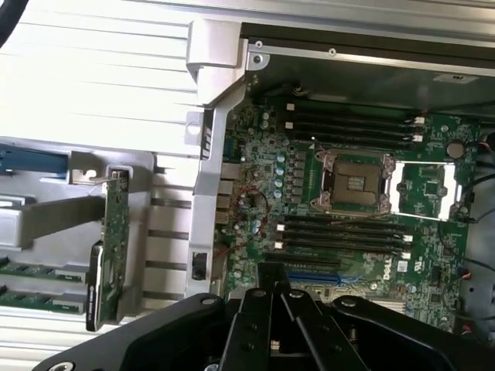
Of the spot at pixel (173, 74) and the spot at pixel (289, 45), the spot at pixel (289, 45) is higher.
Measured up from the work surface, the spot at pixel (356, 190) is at 0.7 in.
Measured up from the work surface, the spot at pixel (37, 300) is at 1.0 in.
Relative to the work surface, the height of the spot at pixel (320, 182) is 0.7 in.
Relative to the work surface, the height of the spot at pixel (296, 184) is 0.9 in.
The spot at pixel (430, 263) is 0.6 in above the work surface.
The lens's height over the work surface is 14.8 in.
